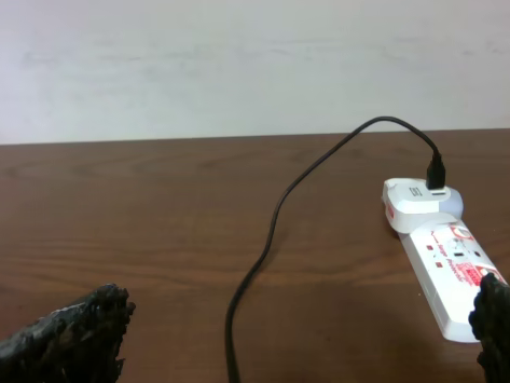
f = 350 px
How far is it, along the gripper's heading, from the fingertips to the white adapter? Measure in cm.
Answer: 17.7 cm forward.
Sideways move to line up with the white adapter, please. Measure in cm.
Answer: Roughly 13.8 cm to the right for the white adapter.
